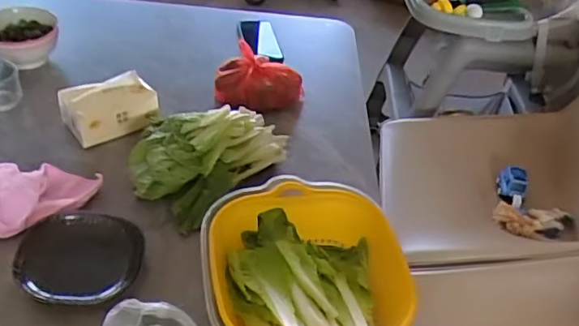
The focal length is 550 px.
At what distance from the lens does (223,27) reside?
45.28 inches

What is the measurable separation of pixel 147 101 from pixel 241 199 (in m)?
0.290

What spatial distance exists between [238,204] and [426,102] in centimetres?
106.3

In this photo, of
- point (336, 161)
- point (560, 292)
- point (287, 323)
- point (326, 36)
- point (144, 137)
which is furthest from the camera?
point (326, 36)

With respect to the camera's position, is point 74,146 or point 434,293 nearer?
point 74,146

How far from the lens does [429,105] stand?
64.37 inches

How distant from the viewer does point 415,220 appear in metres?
1.534

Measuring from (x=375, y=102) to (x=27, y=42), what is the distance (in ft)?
4.537

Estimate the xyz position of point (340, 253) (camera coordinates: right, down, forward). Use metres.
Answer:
(0.070, 0.122, 0.745)

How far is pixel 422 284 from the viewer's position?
110.4 cm

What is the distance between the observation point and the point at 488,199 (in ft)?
5.024

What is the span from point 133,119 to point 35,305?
330mm

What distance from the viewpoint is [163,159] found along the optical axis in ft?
2.551

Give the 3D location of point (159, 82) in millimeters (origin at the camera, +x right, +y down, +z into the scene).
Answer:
(-244, -151, 1032)

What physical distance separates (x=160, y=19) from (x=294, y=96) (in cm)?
36.9

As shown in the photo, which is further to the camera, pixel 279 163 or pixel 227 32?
pixel 227 32

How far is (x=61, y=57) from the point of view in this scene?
3.306ft

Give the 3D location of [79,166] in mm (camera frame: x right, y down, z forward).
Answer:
(-317, 6, 831)

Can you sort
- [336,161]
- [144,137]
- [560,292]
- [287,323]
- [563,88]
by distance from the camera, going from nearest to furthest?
1. [287,323]
2. [144,137]
3. [336,161]
4. [560,292]
5. [563,88]

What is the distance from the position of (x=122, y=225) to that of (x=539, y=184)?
3.996 feet

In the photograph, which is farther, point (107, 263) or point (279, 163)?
point (279, 163)

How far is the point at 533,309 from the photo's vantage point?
1057 mm

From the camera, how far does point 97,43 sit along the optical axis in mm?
1049
